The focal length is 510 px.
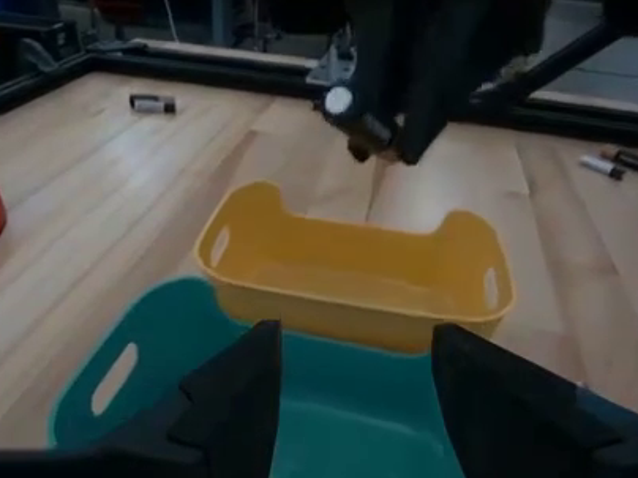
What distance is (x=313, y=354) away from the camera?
0.240 m

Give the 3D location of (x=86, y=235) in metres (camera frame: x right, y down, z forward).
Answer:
(-0.163, -0.002, 0.354)

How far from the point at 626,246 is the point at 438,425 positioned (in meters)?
0.262

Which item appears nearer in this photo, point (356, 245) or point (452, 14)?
point (452, 14)

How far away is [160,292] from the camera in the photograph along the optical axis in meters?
0.221

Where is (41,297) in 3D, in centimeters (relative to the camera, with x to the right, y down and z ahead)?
(-16.4, 3.5, 29.7)

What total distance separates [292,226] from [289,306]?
0.334ft

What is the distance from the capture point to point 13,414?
229mm

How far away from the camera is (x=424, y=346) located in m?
0.228

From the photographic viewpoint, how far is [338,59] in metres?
0.697

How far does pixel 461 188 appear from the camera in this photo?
460 mm

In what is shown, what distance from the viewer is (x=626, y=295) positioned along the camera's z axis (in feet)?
1.136

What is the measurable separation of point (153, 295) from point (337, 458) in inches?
4.22

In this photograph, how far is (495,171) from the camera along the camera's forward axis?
498 mm

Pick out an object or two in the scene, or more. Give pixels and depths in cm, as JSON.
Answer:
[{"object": "yellow tray", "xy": [351, 281], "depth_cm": 32.7}]

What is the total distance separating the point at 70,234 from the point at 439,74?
11.14 inches

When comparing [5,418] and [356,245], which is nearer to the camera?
[5,418]

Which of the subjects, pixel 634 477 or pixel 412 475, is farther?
pixel 412 475
